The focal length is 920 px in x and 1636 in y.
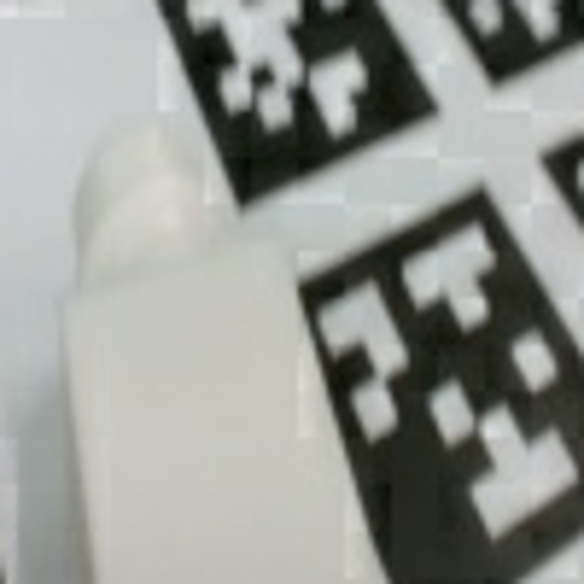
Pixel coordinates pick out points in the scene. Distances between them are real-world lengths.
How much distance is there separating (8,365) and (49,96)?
1.68 inches

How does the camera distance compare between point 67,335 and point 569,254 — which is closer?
point 67,335

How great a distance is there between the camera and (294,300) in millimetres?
122

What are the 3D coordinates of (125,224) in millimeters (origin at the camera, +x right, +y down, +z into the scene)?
(-24, -5, 132)

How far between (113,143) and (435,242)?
0.064 meters

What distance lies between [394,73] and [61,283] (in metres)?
0.076

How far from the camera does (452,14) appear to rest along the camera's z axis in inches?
8.20

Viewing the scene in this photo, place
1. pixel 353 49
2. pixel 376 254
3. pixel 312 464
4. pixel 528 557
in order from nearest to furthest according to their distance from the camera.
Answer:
pixel 312 464 → pixel 528 557 → pixel 376 254 → pixel 353 49

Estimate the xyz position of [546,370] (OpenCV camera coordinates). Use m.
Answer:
(0.045, 0.008, 0.161)

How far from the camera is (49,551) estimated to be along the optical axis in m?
0.138

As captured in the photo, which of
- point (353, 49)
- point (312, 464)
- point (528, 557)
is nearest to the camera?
point (312, 464)

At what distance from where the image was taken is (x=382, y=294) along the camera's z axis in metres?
0.167

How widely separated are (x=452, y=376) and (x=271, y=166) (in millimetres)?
44

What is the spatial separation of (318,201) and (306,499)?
0.240 feet

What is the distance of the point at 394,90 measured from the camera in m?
0.194

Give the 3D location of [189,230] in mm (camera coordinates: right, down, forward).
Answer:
(-15, -5, 133)

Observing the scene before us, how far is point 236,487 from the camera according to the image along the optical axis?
0.108 meters

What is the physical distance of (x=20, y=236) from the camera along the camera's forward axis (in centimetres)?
16.7

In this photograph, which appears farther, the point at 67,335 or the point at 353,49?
the point at 353,49

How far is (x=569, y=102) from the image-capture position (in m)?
0.197

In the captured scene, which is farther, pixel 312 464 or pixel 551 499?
pixel 551 499

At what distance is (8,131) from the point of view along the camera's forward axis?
18.0 centimetres
